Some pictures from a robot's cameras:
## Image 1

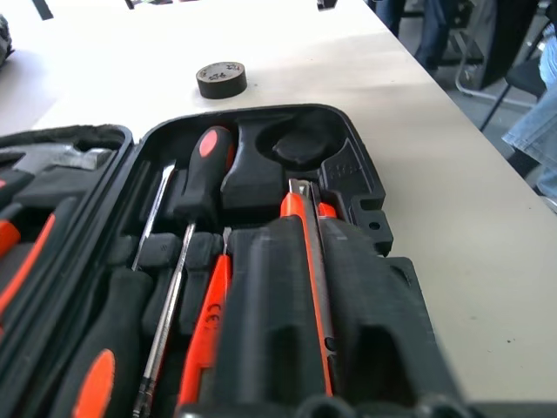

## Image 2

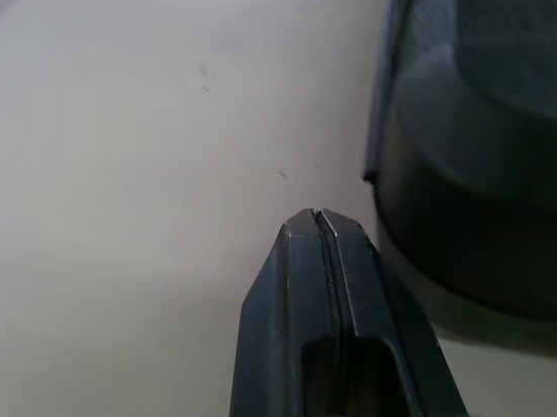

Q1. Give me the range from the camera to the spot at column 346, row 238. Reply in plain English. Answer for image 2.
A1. The camera sees the spot at column 346, row 238 at a depth of 0.08 m.

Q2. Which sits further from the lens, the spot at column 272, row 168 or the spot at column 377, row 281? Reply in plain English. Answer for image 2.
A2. Of the spot at column 377, row 281 and the spot at column 272, row 168, the more distant from the viewpoint is the spot at column 272, row 168.

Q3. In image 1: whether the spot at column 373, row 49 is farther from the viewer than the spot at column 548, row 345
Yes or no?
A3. yes

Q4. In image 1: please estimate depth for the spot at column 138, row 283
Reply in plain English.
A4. Along the camera's viewing axis, the spot at column 138, row 283 is 0.15 m out.

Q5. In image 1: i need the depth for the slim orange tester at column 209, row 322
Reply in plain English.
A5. The camera is separated from the slim orange tester at column 209, row 322 by 0.13 m.

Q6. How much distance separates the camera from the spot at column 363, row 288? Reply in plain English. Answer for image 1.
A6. Measured from the camera, the spot at column 363, row 288 is 0.07 m away.

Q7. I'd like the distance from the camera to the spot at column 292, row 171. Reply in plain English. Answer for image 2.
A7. From the lens, the spot at column 292, row 171 is about 0.12 m away.

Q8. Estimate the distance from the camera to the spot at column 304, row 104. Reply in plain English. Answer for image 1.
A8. The depth at the spot at column 304, row 104 is 0.24 m.

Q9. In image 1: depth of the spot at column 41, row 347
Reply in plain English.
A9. The image puts the spot at column 41, row 347 at a depth of 0.13 m.

